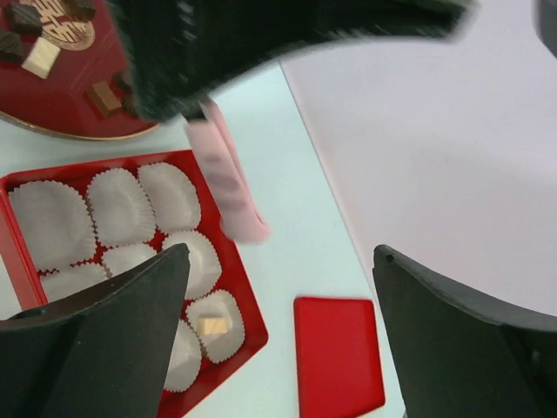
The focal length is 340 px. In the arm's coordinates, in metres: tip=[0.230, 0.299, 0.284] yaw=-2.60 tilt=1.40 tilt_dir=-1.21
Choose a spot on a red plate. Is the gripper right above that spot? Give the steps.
Red plate: at (53, 104)
Going straight down, the gripper lands at: (79, 313)
Gap right in the picture ≈ -0.074 m
Gap up in the picture ≈ 0.199 m
Picture right, in the arm's axes = (cos(yaw), sin(yaw)) = (cos(-2.60), sin(-2.60)) = (-0.857, -0.516)
Picture up, in the arm's axes = (-sin(yaw), cos(yaw)) = (0.516, -0.857)
Move = gap right * picture right + gap up * picture up = -0.074 * (-0.857, -0.516) + 0.199 * (0.516, -0.857) = (0.166, -0.132) m
Target = tip + move = (0.230, 0.299) + (0.166, -0.132) = (0.396, 0.167) m
Length of the move = sqrt(0.166^2 + (-0.132)^2) = 0.212 m
Lined up (within 0.02 m)? 0.212 >= 0.02, so no
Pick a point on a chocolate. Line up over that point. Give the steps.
Chocolate: at (99, 91)
Going straight down, the gripper lands at: (79, 313)
Gap right in the picture ≈ -0.040 m (measured in the arm's xy plane; from this camera angle, the point appears right of the landing spot)
Gap up in the picture ≈ 0.230 m
Picture right, in the arm's axes = (cos(yaw), sin(yaw)) = (cos(-2.60), sin(-2.60)) = (-0.857, -0.516)
Picture up, in the arm's axes = (-sin(yaw), cos(yaw)) = (0.516, -0.857)
Move = gap right * picture right + gap up * picture up = -0.040 * (-0.857, -0.516) + 0.230 * (0.516, -0.857) = (0.153, -0.176) m
Target = tip + move = (0.230, 0.299) + (0.153, -0.176) = (0.383, 0.123) m
Length of the move = sqrt(0.153^2 + (-0.176)^2) = 0.233 m
Already lined up (within 0.02 m)? 0.233 >= 0.02, so no
